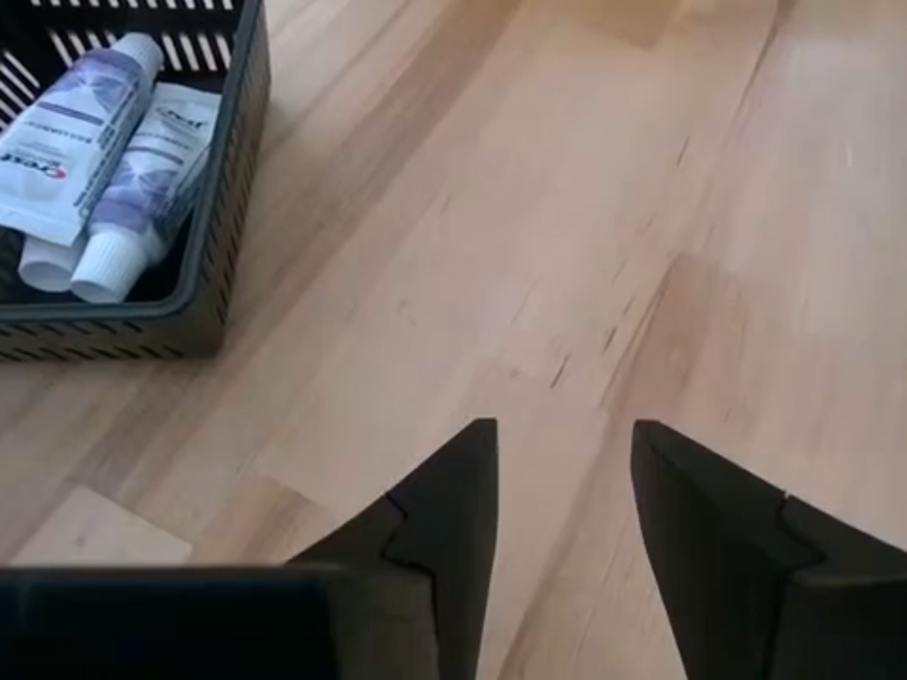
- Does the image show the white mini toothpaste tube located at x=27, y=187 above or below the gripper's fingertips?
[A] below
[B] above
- [B] above
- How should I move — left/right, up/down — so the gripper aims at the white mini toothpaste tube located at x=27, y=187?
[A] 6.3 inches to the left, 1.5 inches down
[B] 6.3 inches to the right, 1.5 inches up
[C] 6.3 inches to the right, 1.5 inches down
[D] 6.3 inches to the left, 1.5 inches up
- [D] 6.3 inches to the left, 1.5 inches up
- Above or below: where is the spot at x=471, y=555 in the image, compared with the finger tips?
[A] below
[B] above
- [A] below
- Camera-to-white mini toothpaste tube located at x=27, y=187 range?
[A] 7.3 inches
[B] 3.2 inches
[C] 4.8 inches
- [A] 7.3 inches
